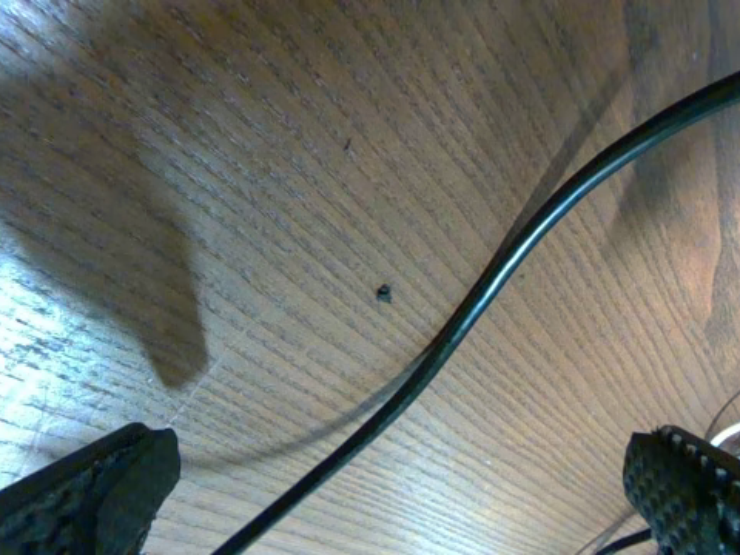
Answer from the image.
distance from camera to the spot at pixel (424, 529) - 18.2 centimeters.
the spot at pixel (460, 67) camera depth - 8.4 centimeters.
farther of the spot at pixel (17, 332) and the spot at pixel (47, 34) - The spot at pixel (17, 332).
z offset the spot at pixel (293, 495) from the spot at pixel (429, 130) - 5.0 centimeters.
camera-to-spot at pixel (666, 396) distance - 17.9 centimeters.
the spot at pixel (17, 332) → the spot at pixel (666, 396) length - 19.7 centimeters.
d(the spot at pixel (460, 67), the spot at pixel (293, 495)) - 11.7 centimeters.
